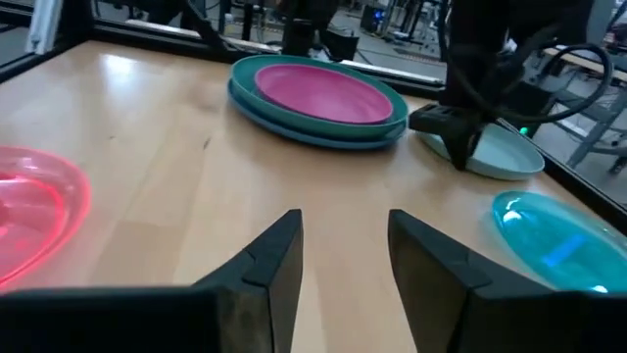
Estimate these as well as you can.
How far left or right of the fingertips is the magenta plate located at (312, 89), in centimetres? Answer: I'd say 1.5 cm to the left.
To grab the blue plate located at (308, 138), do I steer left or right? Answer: Left, that's it.
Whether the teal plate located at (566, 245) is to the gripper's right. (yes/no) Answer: yes
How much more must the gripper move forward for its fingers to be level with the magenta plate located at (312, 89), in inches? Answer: 15.3 in ahead.
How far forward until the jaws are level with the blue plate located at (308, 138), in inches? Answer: That'd be 10.1 in.
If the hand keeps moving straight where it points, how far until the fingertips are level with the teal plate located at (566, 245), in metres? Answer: I'd say 0.184 m.
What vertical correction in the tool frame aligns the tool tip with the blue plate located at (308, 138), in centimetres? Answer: Move 3.0 cm down.
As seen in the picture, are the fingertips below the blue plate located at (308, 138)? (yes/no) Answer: Yes.
